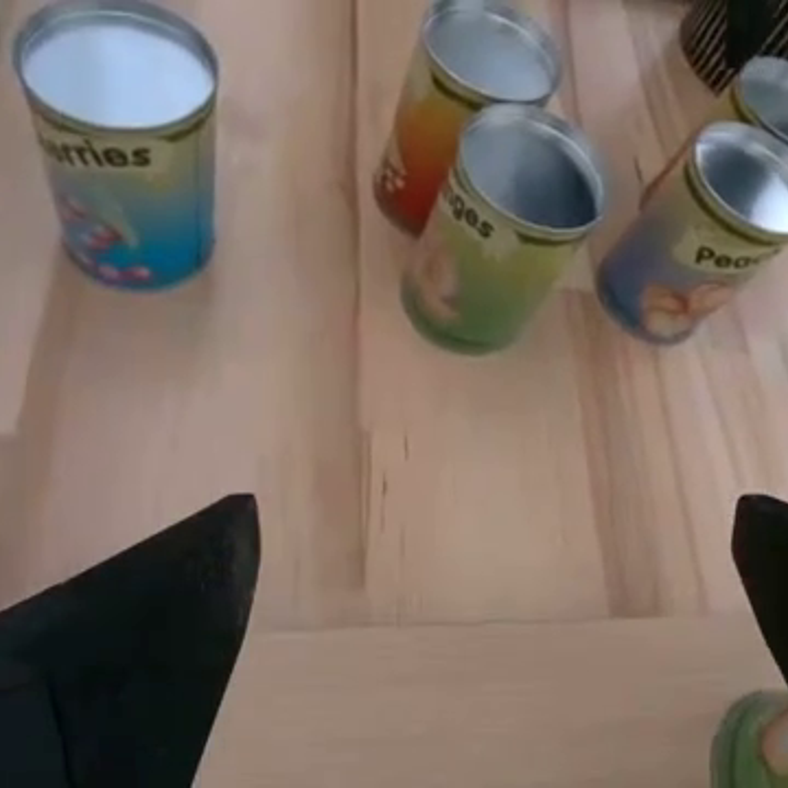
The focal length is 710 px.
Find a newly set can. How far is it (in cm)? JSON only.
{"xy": [716, 222], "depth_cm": 32.1}
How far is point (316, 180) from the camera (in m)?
0.379
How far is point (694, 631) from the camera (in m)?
0.275
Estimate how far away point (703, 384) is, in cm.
39.3
